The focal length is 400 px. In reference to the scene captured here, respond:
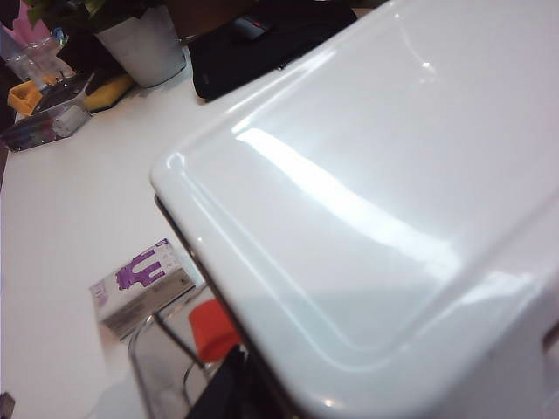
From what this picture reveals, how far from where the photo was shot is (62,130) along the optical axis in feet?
2.698

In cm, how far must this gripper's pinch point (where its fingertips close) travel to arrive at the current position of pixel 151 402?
21.2

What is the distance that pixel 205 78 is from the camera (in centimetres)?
67.7

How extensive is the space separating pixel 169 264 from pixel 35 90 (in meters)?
1.039

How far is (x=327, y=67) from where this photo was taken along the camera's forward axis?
0.524ft

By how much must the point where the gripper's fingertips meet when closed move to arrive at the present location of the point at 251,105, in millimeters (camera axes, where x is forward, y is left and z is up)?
(63, 4, 78)

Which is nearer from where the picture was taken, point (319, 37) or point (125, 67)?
point (319, 37)

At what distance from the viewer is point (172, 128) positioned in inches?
24.79

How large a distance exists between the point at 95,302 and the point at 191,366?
100 millimetres

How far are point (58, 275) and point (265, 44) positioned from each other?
48.6 cm

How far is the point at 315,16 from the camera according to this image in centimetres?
70.9

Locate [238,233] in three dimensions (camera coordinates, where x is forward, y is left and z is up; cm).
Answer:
(10.7, 1.3, -0.7)

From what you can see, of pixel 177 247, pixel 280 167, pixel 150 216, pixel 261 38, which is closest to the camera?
pixel 280 167

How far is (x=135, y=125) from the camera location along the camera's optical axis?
71.0 cm

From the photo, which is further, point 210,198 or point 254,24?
point 254,24

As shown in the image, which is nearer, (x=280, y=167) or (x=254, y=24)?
(x=280, y=167)

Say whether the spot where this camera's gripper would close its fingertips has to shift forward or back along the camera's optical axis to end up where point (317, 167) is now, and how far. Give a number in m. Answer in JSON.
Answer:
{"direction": "forward", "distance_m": 0.021}

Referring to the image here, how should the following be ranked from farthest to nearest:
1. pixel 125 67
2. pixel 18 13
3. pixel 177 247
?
pixel 18 13 > pixel 125 67 > pixel 177 247

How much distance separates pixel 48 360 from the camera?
1.110ft

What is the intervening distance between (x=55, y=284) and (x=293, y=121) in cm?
39.1

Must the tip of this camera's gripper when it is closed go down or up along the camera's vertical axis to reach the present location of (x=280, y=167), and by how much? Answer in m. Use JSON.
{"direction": "up", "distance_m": 0.050}

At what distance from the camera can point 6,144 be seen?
0.896 m

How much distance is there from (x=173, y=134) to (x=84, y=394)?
40.3 cm

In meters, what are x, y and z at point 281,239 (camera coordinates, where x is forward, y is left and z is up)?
(0.099, 0.001, -0.008)

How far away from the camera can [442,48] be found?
0.463 ft

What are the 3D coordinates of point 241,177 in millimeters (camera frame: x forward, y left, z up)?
(126, 14, 10)

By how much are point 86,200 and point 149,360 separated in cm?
33.3
